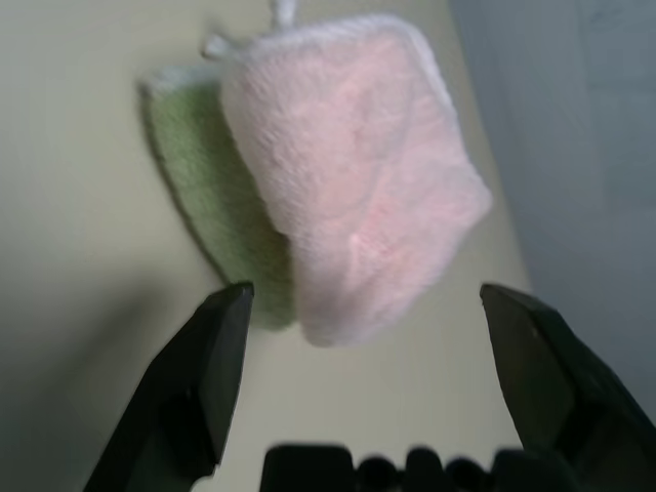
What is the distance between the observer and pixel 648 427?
0.06 meters

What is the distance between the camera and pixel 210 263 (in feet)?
0.67

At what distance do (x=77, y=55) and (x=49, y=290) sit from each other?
9.7 cm

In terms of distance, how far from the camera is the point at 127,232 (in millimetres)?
170

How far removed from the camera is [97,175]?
0.16m

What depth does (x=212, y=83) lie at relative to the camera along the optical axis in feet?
0.59

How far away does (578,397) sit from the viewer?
7.0 centimetres

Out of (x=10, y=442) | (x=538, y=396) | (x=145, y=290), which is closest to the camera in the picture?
(x=538, y=396)

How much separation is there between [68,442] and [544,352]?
6.00 inches

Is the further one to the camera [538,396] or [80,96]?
[80,96]

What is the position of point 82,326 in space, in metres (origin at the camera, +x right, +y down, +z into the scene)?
(-0.092, 0.028, 0.149)

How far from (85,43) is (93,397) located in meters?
0.14

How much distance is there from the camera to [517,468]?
5.9 centimetres

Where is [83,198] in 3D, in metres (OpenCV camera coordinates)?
(-0.096, -0.021, 0.157)

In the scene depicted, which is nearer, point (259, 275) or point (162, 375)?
point (162, 375)

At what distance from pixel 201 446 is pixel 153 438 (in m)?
0.02

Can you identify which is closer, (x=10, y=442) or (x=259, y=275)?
(x=10, y=442)

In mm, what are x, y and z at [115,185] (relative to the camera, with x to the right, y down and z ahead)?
(-90, -28, 169)

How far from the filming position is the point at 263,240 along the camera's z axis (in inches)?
7.69

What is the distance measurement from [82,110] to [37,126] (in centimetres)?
2.0

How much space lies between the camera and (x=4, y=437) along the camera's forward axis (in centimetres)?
12.4

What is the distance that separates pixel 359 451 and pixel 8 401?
0.22 metres

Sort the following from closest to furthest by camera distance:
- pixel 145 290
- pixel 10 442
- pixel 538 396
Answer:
pixel 538 396 < pixel 10 442 < pixel 145 290
